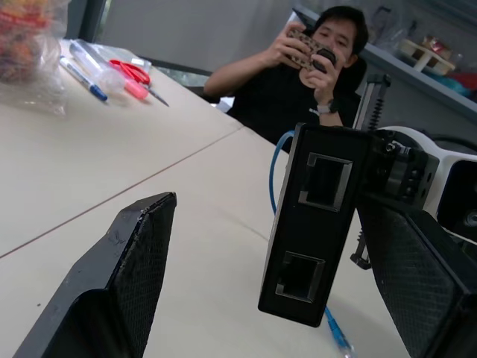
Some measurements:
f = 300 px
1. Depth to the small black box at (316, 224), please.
It's 9 centimetres away.
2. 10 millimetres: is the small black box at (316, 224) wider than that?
yes
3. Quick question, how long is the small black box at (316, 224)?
It's 6 centimetres long.
